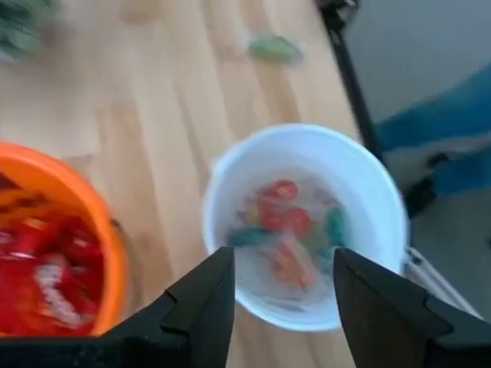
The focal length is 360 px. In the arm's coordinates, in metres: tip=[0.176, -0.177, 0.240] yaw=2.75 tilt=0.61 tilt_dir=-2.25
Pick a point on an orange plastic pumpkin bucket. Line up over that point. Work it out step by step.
Orange plastic pumpkin bucket: at (44, 177)
Where the gripper would land: (215, 279)
Error right in the picture ≈ -0.123 m
Error up in the picture ≈ 0.062 m
Picture right, in the arm's axes = (cos(yaw), sin(yaw)) = (cos(2.75), sin(2.75)) = (-0.924, 0.382)
Picture up, in the arm's axes = (-sin(yaw), cos(yaw)) = (-0.382, -0.924)
Move = error right × picture right + error up × picture up = -0.123 × (-0.924, 0.382) + 0.062 × (-0.382, -0.924) = (0.090, -0.104) m
New position = tip + move = (0.176, -0.177) + (0.090, -0.104) = (0.266, -0.281) m
Length of the move = √(0.090² + (-0.104)²) = 0.138 m
Lined up to begin with (within 0.02 m)? 0.138 ≥ 0.02, so no
